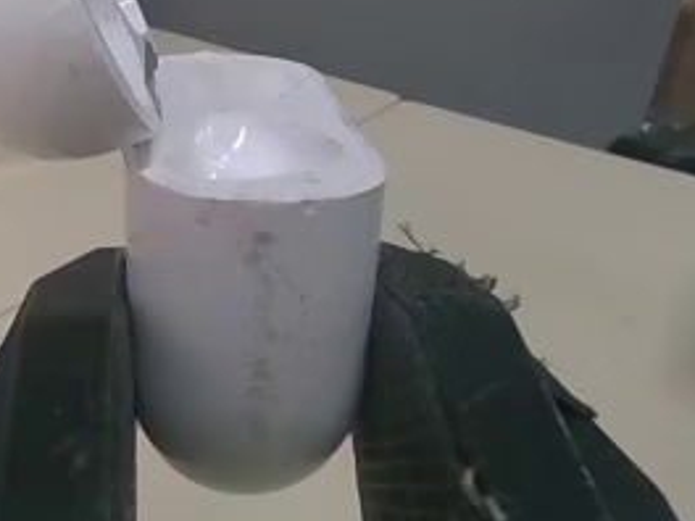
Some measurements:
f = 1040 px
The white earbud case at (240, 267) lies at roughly 0.08 metres from the camera.
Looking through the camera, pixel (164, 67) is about 0.08 metres away.
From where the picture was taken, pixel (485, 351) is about 0.08 metres away.
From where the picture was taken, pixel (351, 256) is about 0.08 metres away.
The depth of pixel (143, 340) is 0.08 metres.
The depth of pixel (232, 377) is 0.08 metres.
